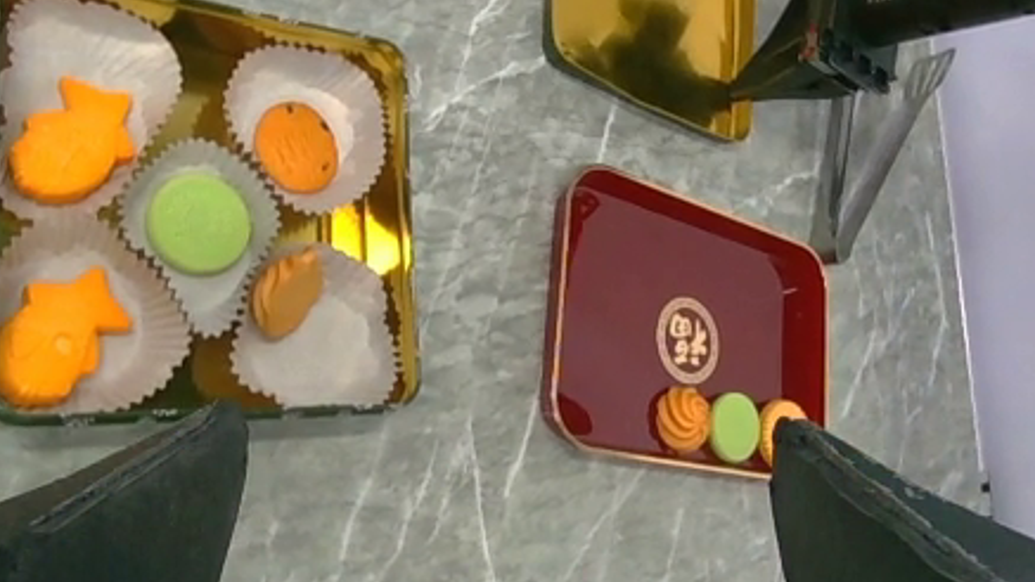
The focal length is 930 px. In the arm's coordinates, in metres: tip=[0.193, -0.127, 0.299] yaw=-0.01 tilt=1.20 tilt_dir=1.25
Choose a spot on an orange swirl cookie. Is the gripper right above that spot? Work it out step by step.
Orange swirl cookie: at (683, 422)
Where the gripper would land: (81, 479)
Error right in the image ≈ 0.327 m
Error up in the image ≈ 0.047 m
Image right, in the arm's axes = (cos(yaw), sin(yaw)) = (cos(-0.01), sin(-0.01)) = (1.000, -0.010)
Image up, in the arm's axes = (-sin(yaw), cos(yaw)) = (0.010, 1.000)
Move = error right * image right + error up * image up = 0.327 * (1.000, -0.010) + 0.047 * (0.010, 1.000) = (0.327, 0.044) m
New position = tip + move = (0.193, -0.127) + (0.327, 0.044) = (0.520, -0.083) m
Length of the move = sqrt(0.327^2 + 0.044^2) = 0.330 m
Lined up (within 0.02 m)? 0.330 >= 0.02, so no
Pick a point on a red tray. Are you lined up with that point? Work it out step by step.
Red tray: at (652, 268)
Where the gripper would land: (81, 479)
Error right in the image ≈ 0.312 m
Error up in the image ≈ 0.142 m
Image right, in the arm's axes = (cos(yaw), sin(yaw)) = (cos(-0.01), sin(-0.01)) = (1.000, -0.010)
Image up, in the arm's axes = (-sin(yaw), cos(yaw)) = (0.010, 1.000)
Move = error right * image right + error up * image up = 0.312 * (1.000, -0.010) + 0.142 * (0.010, 1.000) = (0.313, 0.139) m
New position = tip + move = (0.193, -0.127) + (0.313, 0.139) = (0.506, 0.012) m
Length of the move = sqrt(0.313^2 + 0.139^2) = 0.342 m
Lined up (within 0.02 m)? 0.342 >= 0.02, so no
